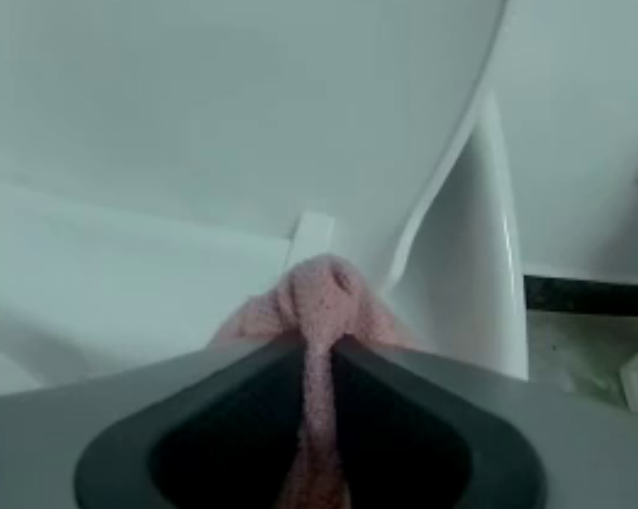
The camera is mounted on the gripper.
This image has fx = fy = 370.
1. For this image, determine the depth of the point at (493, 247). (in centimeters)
The camera is 12.7 cm from the point at (493, 247).
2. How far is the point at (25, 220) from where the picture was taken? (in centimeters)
Approximately 15.5 cm.
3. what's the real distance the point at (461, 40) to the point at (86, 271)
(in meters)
Looks like 0.172 m.
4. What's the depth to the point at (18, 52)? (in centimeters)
Its depth is about 14.7 cm.
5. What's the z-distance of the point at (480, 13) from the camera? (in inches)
The camera is 4.0 in from the point at (480, 13).
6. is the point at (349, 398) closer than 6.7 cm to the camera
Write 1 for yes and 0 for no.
0
